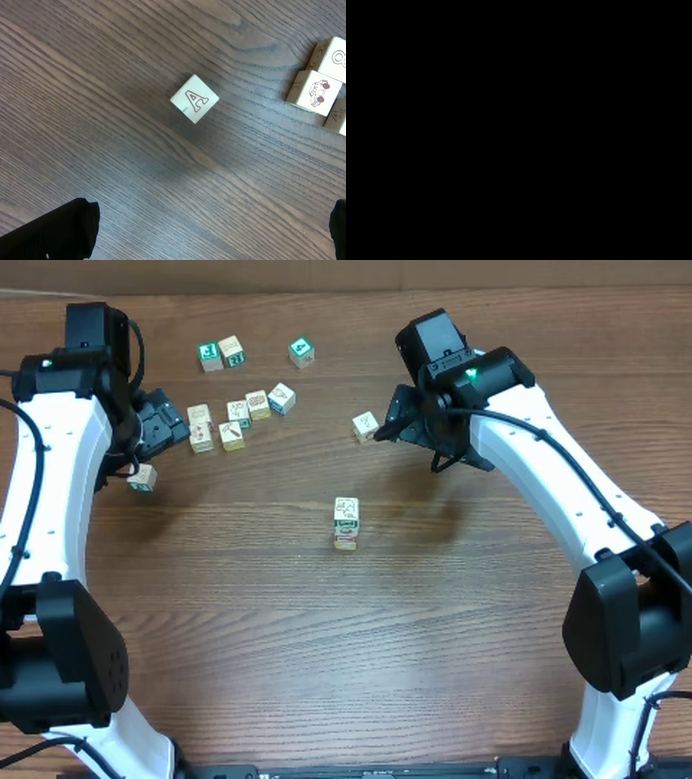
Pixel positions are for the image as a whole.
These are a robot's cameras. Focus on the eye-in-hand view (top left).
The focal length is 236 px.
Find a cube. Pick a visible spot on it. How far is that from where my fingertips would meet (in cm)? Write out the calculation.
Where the fingertips would meet: at (203, 213), depth ≈ 9.5 cm
Cube: at (195, 98), depth ≈ 19.3 cm
Forward = object depth − fingertip depth = 19.3 − 9.5 = 9.8 cm
Right of the fingertips ≈ -0.7 cm
Down from the fingertips ≈ -6.0 cm
Distance = √(forward² + right² + down²) = √(9.8² + (-0.7)² + (-6.0)²) = 11.5 cm
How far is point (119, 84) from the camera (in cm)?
22.0
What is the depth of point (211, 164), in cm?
23.5
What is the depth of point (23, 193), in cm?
24.1
